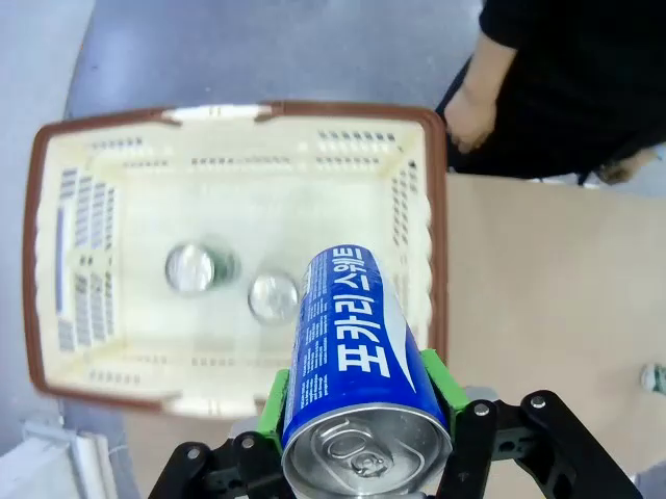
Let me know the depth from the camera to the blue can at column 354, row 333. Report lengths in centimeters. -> Approximately 12.9cm.
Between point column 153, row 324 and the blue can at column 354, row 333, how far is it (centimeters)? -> Roughly 43.3cm.
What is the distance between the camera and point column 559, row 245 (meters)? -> Close to 0.530m.
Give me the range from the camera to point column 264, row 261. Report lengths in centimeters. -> 48.5cm, roughly.
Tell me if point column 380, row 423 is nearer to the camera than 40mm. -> no
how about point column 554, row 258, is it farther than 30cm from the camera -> yes
